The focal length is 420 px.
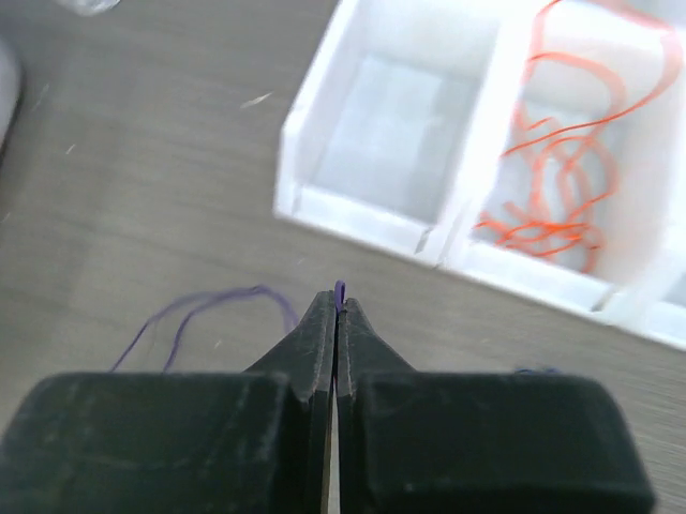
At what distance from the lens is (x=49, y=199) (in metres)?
0.33

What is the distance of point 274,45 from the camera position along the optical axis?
0.37 meters

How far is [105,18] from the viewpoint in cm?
37.8

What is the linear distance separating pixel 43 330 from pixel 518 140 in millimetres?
391

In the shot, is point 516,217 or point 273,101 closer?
point 516,217

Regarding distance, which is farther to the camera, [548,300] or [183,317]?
[183,317]

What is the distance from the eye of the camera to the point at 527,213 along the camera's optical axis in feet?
1.04

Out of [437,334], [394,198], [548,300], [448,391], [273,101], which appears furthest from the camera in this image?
[273,101]

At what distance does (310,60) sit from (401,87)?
8.3 cm

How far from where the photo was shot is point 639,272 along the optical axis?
0.818 feet

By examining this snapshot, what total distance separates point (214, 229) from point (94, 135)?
5.40 inches

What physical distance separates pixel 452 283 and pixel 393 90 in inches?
6.62

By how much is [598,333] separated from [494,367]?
80 mm

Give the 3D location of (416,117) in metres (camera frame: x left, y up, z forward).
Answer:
(-0.059, 0.114, 0.342)

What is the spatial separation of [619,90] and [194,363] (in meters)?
0.36

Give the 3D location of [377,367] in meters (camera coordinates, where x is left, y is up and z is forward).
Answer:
(-0.007, -0.023, 0.085)

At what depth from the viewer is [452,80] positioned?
349mm

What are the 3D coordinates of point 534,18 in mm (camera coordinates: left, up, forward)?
(-125, 157, 273)

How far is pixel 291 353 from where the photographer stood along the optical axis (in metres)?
0.09

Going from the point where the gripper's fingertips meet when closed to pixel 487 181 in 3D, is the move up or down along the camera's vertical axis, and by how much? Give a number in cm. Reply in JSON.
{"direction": "up", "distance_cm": 6.2}

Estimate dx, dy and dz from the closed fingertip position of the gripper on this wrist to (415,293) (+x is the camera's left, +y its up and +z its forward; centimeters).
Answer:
(-5.5, -0.9, 15.8)

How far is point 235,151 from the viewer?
34.1 cm

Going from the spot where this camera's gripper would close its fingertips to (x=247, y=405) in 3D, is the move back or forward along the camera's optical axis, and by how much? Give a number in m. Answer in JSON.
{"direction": "back", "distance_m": 0.116}

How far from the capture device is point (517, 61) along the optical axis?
0.869 feet

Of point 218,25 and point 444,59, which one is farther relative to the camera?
point 218,25

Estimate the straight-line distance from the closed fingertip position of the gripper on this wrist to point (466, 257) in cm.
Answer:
14.9

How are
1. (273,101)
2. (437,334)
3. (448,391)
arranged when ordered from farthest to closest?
(273,101) > (437,334) > (448,391)
